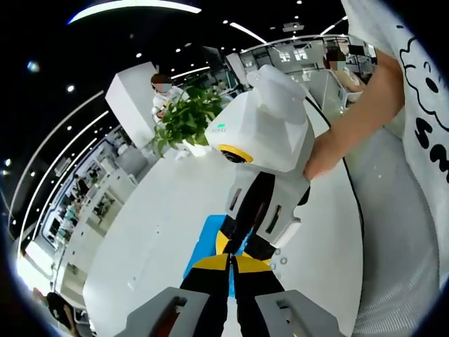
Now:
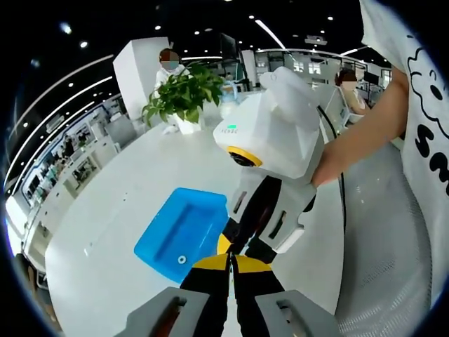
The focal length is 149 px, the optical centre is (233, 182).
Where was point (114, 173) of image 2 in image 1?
[139, 207]
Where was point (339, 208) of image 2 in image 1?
[353, 202]
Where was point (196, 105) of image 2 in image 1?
[202, 128]
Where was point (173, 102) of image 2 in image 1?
[180, 131]
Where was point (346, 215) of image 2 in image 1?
[360, 207]
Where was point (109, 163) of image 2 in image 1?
[130, 196]
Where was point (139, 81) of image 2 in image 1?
[136, 109]
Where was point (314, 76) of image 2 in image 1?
[302, 63]
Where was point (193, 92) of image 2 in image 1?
[195, 116]
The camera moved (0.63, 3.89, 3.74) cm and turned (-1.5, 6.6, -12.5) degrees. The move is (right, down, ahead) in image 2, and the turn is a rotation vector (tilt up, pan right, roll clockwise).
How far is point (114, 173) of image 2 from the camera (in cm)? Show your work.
Match in image 1: (139, 207)
Lens distortion: too large to triangulate
Estimated depth ≈ 56.2 cm
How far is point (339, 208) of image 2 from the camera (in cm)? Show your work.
Match in image 1: (353, 202)
Lens distortion: too large to triangulate
Estimated depth ≈ 25.3 cm
